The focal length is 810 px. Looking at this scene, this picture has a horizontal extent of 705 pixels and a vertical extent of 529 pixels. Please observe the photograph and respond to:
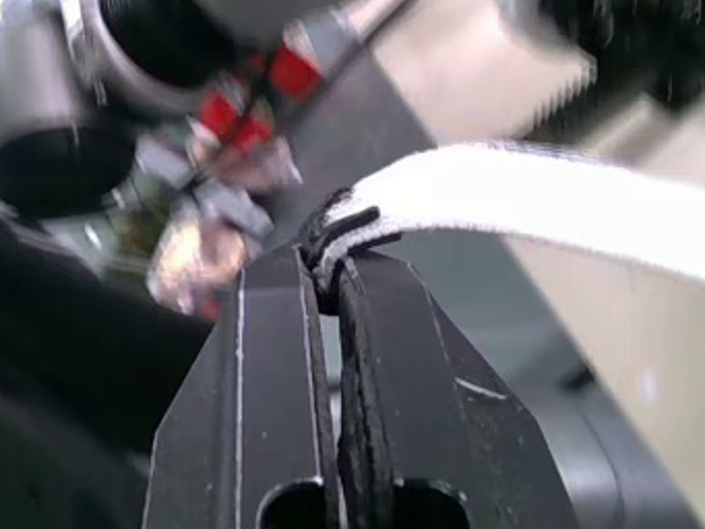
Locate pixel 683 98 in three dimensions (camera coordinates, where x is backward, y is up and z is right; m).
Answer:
(-0.195, 0.039, 0.077)

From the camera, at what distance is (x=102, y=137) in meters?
0.30

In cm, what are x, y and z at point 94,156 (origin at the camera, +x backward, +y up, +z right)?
(-29.7, 4.1, -9.8)

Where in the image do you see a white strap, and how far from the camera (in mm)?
(575, 220), 83 mm

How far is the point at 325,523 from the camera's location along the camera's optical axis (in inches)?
2.48

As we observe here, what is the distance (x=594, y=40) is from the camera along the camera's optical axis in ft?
0.63

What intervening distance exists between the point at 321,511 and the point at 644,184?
0.05 metres

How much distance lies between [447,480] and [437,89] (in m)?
0.27

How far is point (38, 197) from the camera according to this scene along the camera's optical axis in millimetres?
304

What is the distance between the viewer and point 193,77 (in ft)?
0.92

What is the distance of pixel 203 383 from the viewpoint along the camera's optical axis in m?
0.07

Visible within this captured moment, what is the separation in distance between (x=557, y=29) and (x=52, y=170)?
0.628 ft

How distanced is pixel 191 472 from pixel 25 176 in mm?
263

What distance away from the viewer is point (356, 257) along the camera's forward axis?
0.09m

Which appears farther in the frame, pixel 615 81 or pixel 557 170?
pixel 615 81

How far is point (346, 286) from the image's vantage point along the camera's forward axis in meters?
0.08
